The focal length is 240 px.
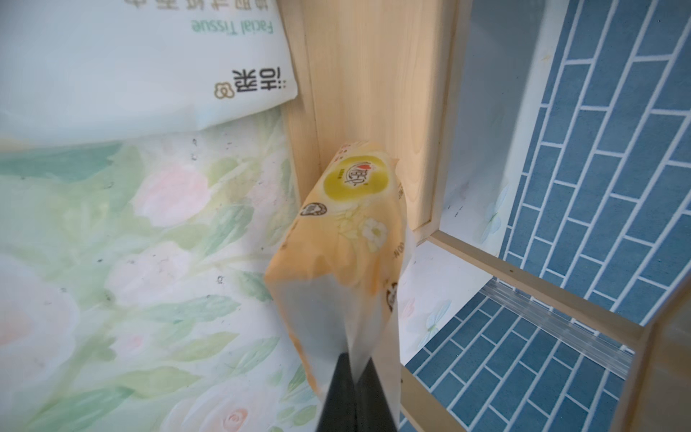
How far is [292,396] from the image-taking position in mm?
288

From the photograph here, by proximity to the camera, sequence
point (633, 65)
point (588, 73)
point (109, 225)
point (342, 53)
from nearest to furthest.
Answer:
1. point (109, 225)
2. point (342, 53)
3. point (633, 65)
4. point (588, 73)

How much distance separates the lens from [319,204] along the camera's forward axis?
0.106m

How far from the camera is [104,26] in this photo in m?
0.074

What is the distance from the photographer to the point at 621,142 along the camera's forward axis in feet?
1.267

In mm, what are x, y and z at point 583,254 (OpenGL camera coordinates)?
(469, -56, -483)

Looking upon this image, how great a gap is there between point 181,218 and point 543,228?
2.105 feet

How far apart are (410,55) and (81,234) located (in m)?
0.240

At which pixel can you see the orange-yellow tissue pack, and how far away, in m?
[348, 231], 0.092 m

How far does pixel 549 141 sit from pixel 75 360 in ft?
2.185

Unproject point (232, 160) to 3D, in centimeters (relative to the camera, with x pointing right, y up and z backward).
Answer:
(-7.6, 3.9, -15.9)

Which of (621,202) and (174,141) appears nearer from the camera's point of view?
(174,141)

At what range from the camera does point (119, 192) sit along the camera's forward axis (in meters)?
0.131

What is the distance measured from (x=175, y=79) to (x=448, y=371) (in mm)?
624

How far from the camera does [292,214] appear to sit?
20.1 cm

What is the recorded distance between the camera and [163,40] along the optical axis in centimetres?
8.3

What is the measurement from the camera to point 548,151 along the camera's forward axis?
1.527 feet

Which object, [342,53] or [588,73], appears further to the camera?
[588,73]
